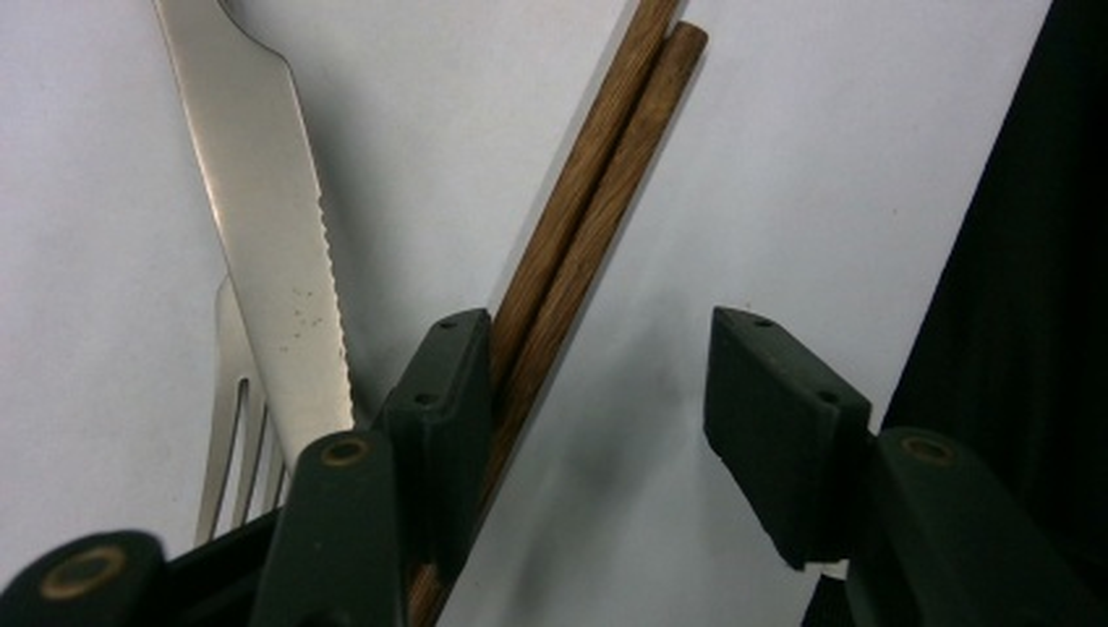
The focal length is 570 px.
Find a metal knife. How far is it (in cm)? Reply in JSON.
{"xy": [236, 87], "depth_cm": 9.9}
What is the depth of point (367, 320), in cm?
11.4
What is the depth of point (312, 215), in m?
0.10
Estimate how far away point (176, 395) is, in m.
0.12
